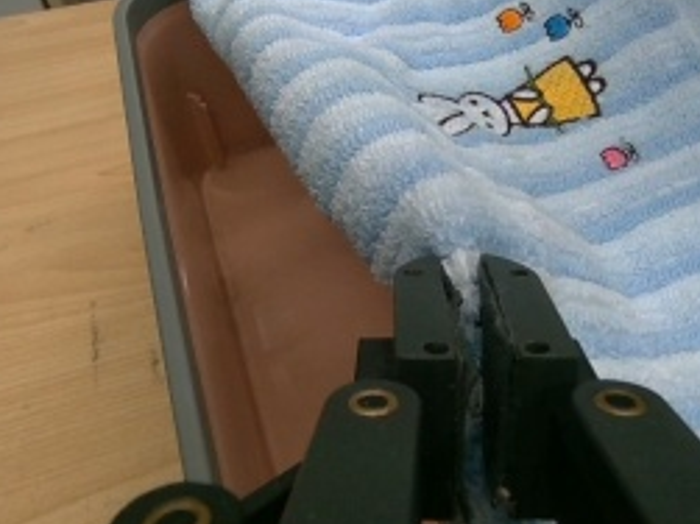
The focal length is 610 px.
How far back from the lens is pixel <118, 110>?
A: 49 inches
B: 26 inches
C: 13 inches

C: 13 inches

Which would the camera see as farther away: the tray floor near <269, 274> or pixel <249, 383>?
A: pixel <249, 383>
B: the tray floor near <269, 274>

B: the tray floor near <269, 274>

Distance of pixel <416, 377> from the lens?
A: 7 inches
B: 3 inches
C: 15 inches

B: 3 inches

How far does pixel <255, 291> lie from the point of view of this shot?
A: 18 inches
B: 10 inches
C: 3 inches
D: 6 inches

B: 10 inches

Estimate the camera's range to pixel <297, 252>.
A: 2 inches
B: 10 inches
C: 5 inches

B: 10 inches

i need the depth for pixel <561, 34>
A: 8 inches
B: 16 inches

A: 8 inches

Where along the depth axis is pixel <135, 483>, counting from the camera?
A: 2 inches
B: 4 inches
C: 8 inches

C: 8 inches

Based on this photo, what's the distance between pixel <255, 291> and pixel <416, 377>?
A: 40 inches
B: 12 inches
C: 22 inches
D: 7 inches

D: 7 inches

